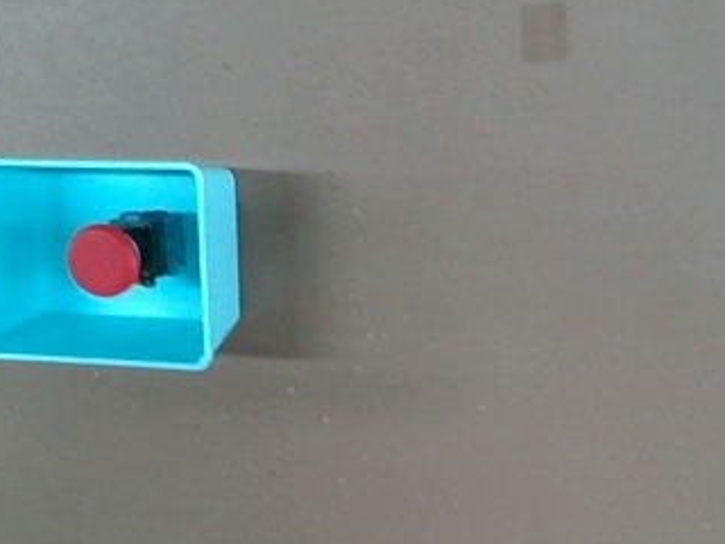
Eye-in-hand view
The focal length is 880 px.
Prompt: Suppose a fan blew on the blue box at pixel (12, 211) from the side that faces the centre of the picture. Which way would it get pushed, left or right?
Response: left

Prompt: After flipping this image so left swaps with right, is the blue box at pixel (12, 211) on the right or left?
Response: right

